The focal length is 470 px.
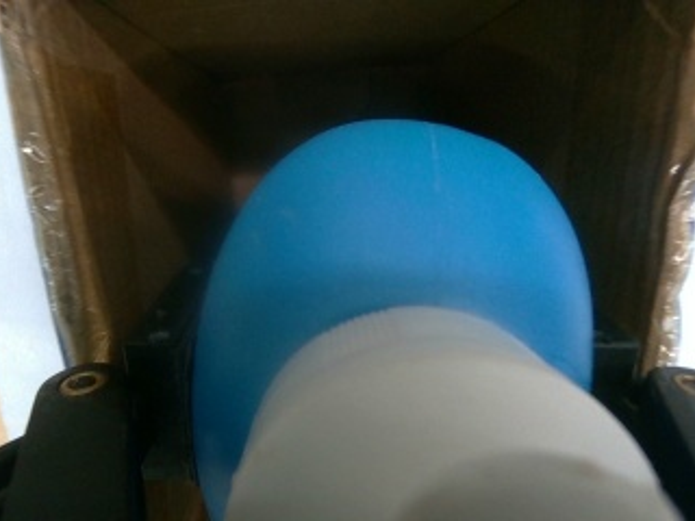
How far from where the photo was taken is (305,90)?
0.22m

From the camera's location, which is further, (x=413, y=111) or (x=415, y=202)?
(x=413, y=111)

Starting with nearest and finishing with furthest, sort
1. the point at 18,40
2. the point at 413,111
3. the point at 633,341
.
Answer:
the point at 18,40, the point at 633,341, the point at 413,111

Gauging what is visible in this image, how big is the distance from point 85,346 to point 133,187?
3.8 cm

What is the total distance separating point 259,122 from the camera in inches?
8.73

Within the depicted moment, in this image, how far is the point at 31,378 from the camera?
0.801 feet

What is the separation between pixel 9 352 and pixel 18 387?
2.2 centimetres

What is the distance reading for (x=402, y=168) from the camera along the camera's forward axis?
0.07 meters

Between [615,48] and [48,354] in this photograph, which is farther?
[48,354]

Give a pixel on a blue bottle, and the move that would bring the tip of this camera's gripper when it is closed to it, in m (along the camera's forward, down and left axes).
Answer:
[405,261], offset (-0.047, -0.007, -0.007)

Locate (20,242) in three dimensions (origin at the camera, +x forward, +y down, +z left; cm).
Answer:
(23.2, -1.0, 17.0)

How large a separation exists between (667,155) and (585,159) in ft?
0.06

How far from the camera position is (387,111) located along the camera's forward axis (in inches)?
8.79

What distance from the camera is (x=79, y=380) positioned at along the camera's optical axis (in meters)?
0.07

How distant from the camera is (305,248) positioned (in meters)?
0.07

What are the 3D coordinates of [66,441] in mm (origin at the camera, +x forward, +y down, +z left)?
(60, 24, 38)

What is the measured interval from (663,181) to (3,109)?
0.881 feet

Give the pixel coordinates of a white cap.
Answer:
[441,424]

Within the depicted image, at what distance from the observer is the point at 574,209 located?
96mm
